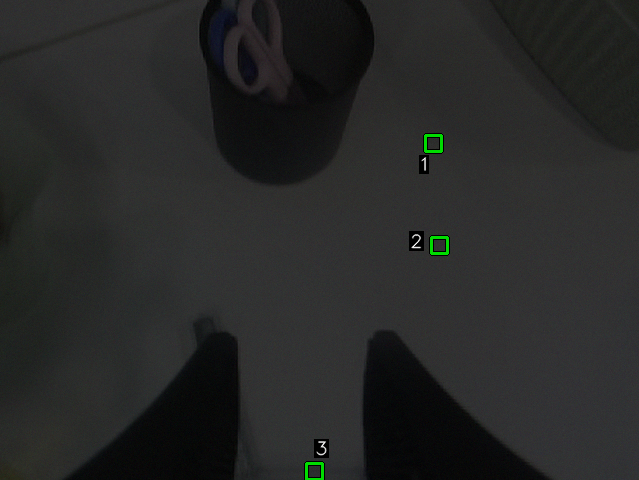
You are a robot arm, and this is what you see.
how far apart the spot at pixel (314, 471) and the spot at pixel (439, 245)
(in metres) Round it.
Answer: 0.15 meters.
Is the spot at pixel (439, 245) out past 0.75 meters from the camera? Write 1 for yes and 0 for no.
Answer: 0
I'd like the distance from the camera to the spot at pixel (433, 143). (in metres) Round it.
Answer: 0.40 meters.
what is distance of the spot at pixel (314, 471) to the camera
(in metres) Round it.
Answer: 0.34 meters.
